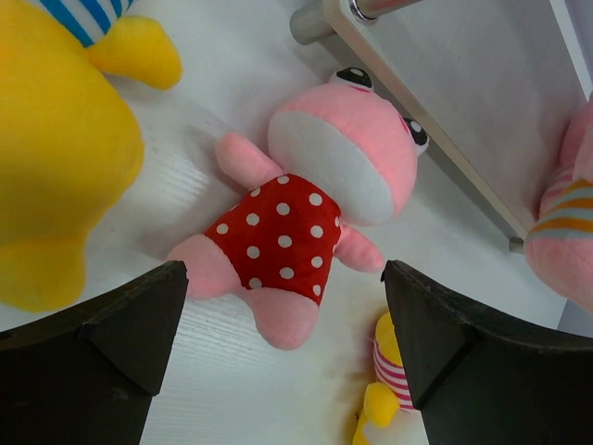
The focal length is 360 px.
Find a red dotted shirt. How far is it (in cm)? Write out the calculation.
Pixel: (279, 236)
Edges: (257, 287), (290, 174)
Apparent span = sqrt((290 - 257)^2 + (287 - 174)^2) = 118 px
Real span ≈ 7.1 cm
Depth = focal length * real span / apparent span = 360 * 7.1 / 118 = 21.7 cm
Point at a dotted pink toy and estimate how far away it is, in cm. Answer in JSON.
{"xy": [338, 171], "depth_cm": 21.1}
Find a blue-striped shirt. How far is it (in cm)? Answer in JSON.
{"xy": [87, 19], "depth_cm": 13.8}
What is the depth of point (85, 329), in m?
0.081
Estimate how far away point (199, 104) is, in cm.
23.6
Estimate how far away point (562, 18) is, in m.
0.523
